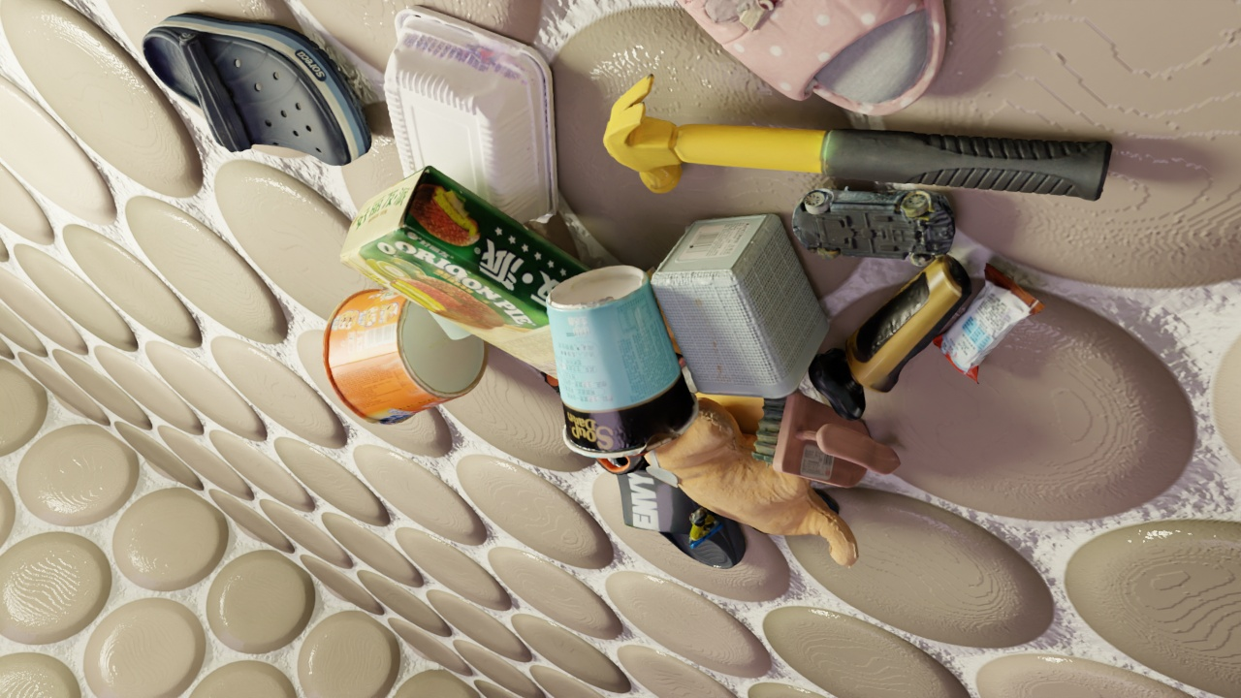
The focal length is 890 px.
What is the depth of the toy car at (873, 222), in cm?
58.4
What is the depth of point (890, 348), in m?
0.61
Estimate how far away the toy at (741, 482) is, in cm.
83.6
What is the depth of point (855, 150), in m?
0.53
